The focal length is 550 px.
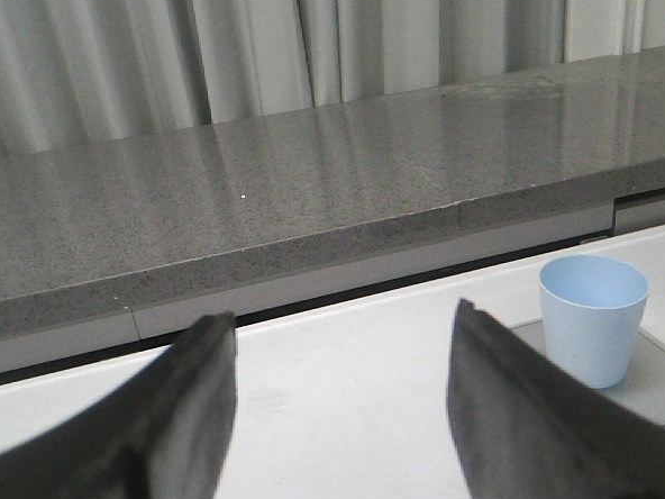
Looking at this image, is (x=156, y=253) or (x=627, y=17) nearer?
(x=156, y=253)

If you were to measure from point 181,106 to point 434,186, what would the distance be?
644 mm

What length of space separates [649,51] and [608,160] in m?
0.775

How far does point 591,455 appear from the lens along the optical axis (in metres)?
0.068

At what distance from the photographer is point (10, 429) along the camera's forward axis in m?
0.525

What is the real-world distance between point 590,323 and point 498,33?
98.7cm

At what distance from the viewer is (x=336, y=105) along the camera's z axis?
114.8 cm

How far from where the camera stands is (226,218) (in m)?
0.663

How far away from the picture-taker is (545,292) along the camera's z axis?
40.3 cm

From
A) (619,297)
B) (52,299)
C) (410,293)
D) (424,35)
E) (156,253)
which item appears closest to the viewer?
(619,297)

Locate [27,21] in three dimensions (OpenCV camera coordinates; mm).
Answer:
(-548, -409, 984)

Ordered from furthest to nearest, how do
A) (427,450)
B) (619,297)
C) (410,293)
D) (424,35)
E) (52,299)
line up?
(424,35)
(410,293)
(52,299)
(427,450)
(619,297)

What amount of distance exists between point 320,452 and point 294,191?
0.351m

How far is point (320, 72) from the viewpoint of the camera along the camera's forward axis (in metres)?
1.137

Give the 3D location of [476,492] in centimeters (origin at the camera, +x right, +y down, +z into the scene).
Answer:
(2.6, 4.3, 10.1)

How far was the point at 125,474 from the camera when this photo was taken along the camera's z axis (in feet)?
0.231

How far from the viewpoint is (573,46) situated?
4.063 ft

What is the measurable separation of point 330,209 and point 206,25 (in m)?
0.607

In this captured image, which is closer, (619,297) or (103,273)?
(619,297)

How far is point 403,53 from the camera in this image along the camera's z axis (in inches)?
46.89

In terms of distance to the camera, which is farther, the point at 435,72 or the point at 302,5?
the point at 435,72

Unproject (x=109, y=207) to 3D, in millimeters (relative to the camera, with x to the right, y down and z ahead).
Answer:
(-300, -57, 747)

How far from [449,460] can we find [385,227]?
10.09 inches
